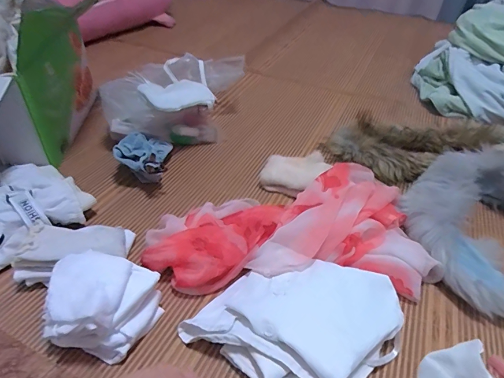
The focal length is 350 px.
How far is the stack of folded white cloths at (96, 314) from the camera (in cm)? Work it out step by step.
Edge pixels: (51, 272), (164, 312)
True size ~ 13.0 cm
Apparent size = sqrt((164 - 51)**2 + (312 - 272)**2) = 120 px
Depth = focal length * true size / apparent size = 350 * 13.0 / 120 = 37.9 cm
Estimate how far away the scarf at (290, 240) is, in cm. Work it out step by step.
Edge pixels: (141, 254), (436, 262)
True size ~ 43.5 cm
Apparent size = sqrt((436 - 141)**2 + (262 - 254)**2) = 295 px
Depth = focal length * true size / apparent size = 350 * 43.5 / 295 = 51.6 cm
